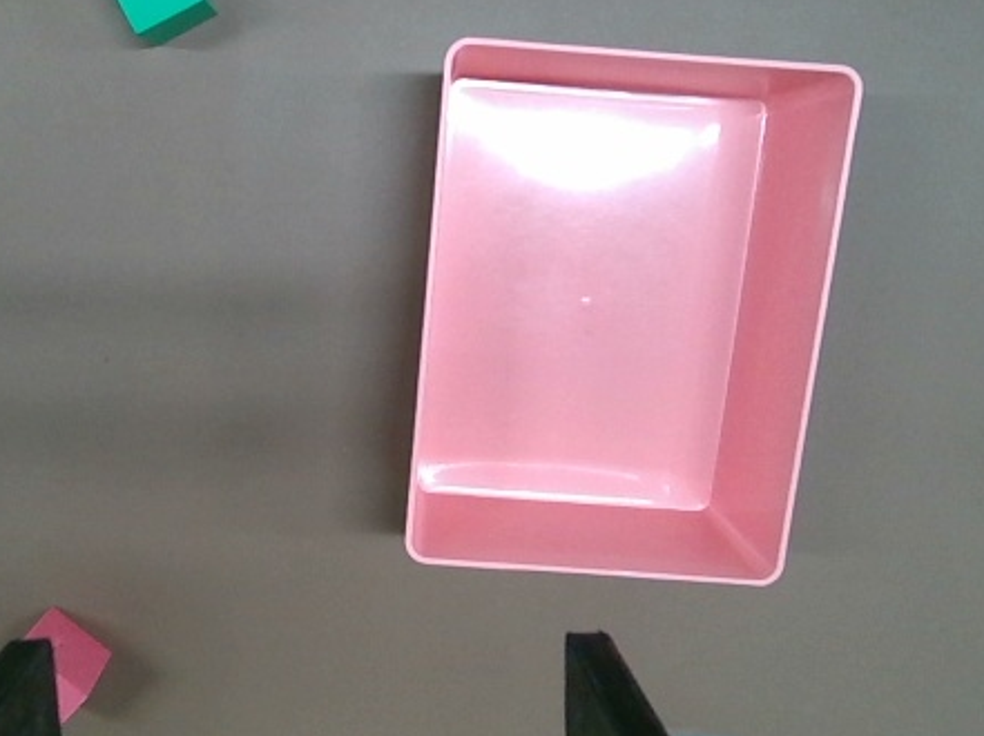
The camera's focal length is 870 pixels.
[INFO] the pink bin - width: 25.4 cm
